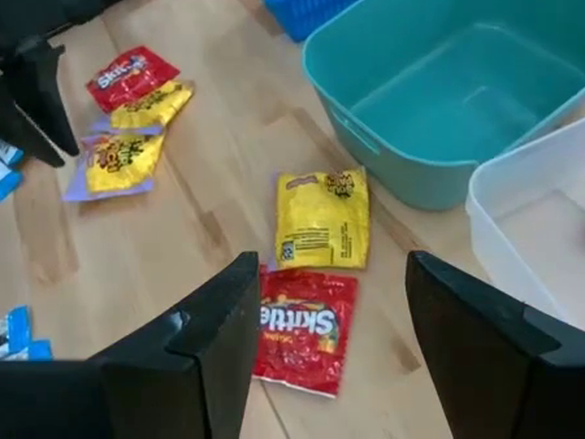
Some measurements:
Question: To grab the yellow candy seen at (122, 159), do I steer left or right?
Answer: In the photo, the yellow candy seen at (122, 159) is found to the left of the gripper.

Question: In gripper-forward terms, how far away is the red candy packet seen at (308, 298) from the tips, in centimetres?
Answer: The fingertips would come level with the red candy packet seen at (308, 298) after a forward move of 13.6 centimetres.

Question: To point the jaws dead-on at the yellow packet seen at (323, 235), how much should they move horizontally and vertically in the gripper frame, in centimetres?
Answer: To center the yellow packet seen at (323, 235) on the tool axis, the gripper moves 0.2 centimetres right and 6.2 centimetres down.

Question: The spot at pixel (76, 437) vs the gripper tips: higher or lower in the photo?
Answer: The spot at pixel (76, 437) is lower in the photo.

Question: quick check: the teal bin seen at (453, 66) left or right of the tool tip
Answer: Relative to my fingers, the teal bin seen at (453, 66) is on my right.

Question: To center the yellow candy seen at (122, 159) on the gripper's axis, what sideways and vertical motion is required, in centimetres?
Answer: The sideways and vertical offset from the gripper's axis to the yellow candy seen at (122, 159) is 16.2 centimetres left and 3.4 centimetres down.

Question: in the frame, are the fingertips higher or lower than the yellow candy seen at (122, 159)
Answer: The fingertips are lower in the frame.

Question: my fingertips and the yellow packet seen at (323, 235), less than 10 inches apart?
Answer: yes

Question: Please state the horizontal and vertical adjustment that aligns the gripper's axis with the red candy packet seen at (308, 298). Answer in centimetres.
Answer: In the gripper's own frame, pointing the fingers straight at the red candy packet seen at (308, 298) calls for a shift of 0.8 centimetres left and 9.6 centimetres down.

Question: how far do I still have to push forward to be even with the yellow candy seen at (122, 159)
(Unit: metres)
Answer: The remaining forward travel before the fingers are even with the yellow candy seen at (122, 159) is 0.248 metres.

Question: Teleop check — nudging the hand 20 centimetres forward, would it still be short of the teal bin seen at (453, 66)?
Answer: yes

